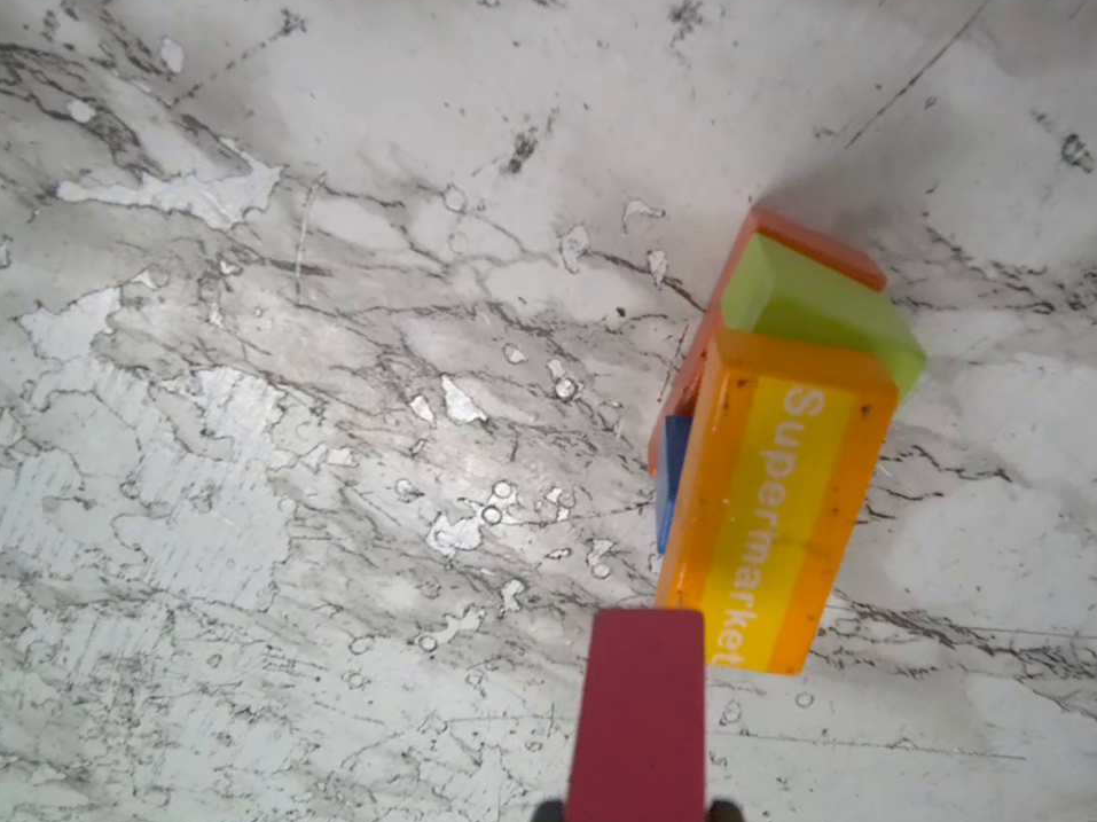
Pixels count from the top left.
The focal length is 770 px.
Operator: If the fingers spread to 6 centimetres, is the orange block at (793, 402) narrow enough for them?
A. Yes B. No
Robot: A
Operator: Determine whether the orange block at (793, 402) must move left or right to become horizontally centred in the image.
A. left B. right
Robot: A
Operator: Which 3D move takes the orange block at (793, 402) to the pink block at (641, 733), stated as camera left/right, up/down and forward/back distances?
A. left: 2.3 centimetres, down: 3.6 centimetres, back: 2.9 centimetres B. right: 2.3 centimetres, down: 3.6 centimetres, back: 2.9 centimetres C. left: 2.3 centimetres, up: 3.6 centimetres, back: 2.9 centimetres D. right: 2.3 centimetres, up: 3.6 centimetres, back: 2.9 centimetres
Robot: A
